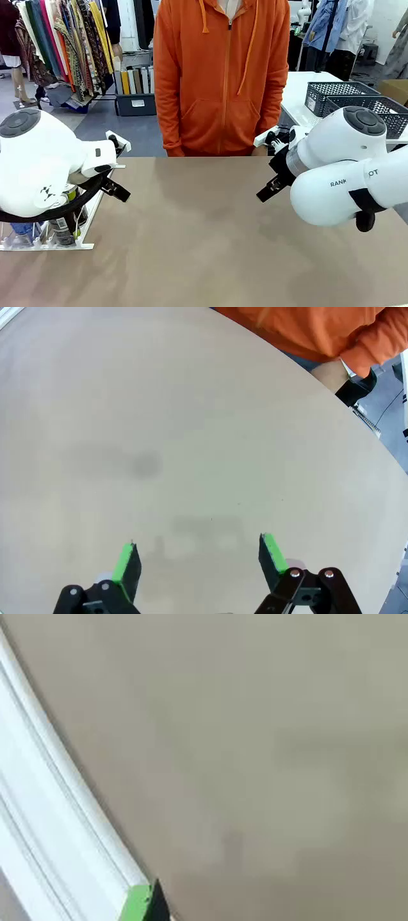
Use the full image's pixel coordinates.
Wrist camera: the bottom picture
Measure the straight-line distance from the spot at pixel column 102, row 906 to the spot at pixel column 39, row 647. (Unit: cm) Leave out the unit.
13.6
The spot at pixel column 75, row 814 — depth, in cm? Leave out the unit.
27.2
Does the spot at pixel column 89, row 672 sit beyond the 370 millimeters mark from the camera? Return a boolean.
false
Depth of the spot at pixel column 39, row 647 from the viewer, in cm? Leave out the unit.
28.7
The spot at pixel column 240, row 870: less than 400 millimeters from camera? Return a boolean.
true
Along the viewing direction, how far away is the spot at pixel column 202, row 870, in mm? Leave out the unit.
255
